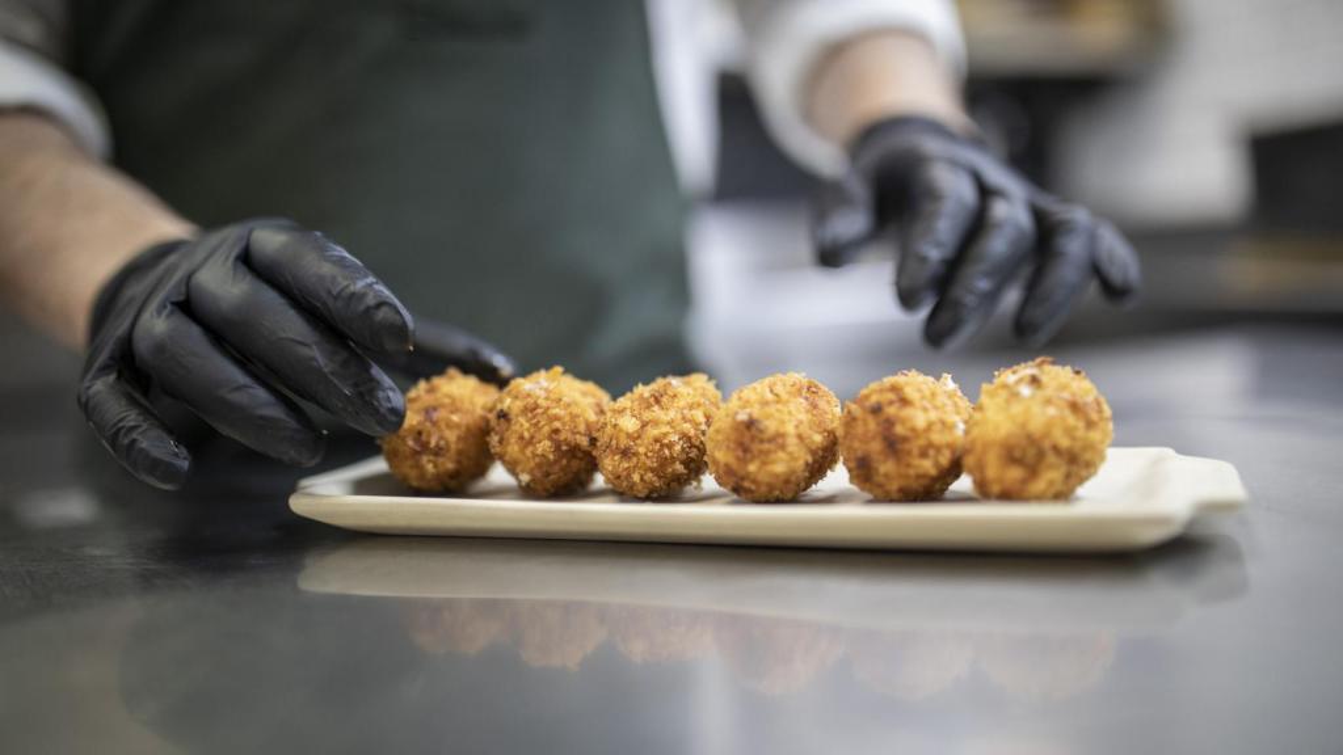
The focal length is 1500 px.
Width across the fried croquette at x=1038, y=433, please. Use centimetres. Reply in plain English.
Around 4.5 cm, I'd say.
Estimate the black nitrile glove at x=253, y=345's real width, not how big it looks in the image. Use centimetres. Reply in plain English.
That'd be about 8.2 cm.
The white rectangular plate at x=820, y=517 — real length in centimetres? Reply in plain English.
It measures roughly 30.6 cm.
